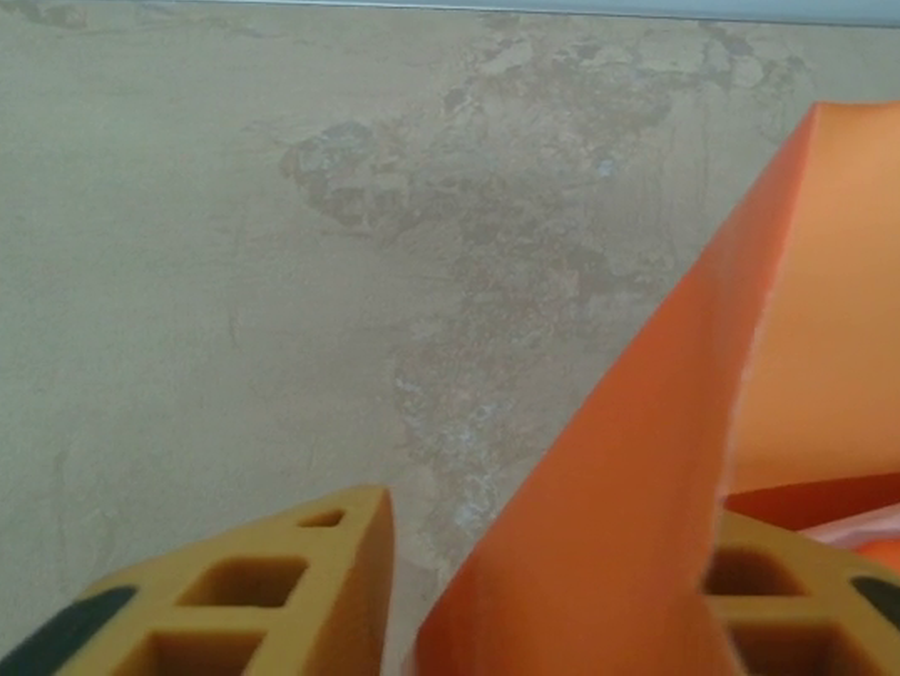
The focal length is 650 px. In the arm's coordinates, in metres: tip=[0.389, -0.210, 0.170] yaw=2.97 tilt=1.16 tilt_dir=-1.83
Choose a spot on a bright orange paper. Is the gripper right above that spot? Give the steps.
Bright orange paper: at (845, 320)
Where the gripper would land: (392, 673)
Error right in the image: about 0.044 m
Error up in the image: about 0.019 m
Image right, in the arm's axes = (cos(yaw), sin(yaw)) = (cos(2.97), sin(2.97)) = (-0.985, 0.171)
Image up, in the arm's axes = (-sin(yaw), cos(yaw)) = (-0.171, -0.985)
Move = error right * image right + error up * image up = 0.044 * (-0.985, 0.171) + 0.019 * (-0.171, -0.985) = (-0.047, -0.011) m
Goal = tip + move = (0.389, -0.210) + (-0.047, -0.011) = (0.342, -0.221) m
Distance to move = sqrt((-0.047)^2 + (-0.011)^2) = 0.048 m
Lined up (within 0.02 m)? 0.048 >= 0.02, so no
